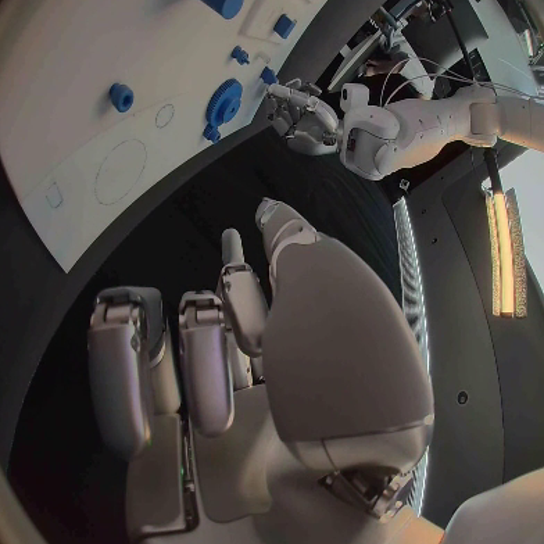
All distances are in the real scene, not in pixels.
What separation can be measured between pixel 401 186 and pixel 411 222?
714 mm

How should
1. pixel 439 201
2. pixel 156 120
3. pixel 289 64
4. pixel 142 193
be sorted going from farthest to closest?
pixel 439 201
pixel 289 64
pixel 142 193
pixel 156 120

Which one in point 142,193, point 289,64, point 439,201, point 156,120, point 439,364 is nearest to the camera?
point 156,120

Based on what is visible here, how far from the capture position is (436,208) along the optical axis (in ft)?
5.330

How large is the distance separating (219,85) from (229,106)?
2.7 cm

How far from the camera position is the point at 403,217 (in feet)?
6.931

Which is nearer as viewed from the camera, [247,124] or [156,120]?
[156,120]

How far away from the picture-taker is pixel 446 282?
1.181 metres

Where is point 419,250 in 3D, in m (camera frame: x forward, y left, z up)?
(1.617, -1.591, 0.192)

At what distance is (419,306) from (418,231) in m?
0.873

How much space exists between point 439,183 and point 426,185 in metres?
0.226

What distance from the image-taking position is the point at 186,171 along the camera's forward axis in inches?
11.92

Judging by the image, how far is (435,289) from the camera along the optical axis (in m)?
1.260

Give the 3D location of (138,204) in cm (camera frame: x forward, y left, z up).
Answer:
(22.3, 19.3, 7.7)

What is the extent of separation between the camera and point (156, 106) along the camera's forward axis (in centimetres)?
12.9

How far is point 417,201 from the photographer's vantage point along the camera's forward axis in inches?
78.53

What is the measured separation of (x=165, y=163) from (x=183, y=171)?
9.1 cm

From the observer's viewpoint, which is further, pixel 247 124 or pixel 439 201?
pixel 439 201

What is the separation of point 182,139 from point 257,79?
15.4 centimetres

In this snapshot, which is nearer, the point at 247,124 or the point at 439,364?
the point at 247,124

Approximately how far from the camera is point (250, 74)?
0.722 feet

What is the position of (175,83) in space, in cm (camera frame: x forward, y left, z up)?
(12.3, 8.9, 13.5)

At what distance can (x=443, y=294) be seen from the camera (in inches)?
45.65
